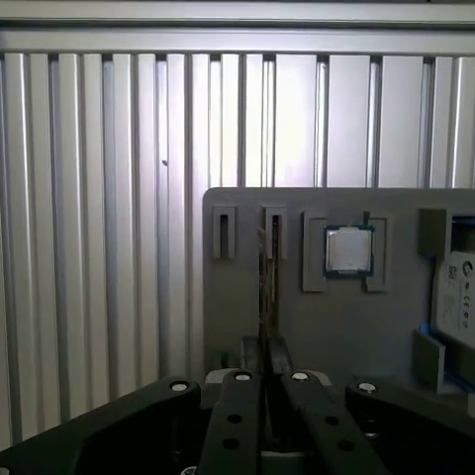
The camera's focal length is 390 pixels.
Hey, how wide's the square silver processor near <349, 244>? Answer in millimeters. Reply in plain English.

The square silver processor near <349, 244>: about 33 millimeters.

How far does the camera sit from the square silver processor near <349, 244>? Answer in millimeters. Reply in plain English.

Approximately 277 millimeters.

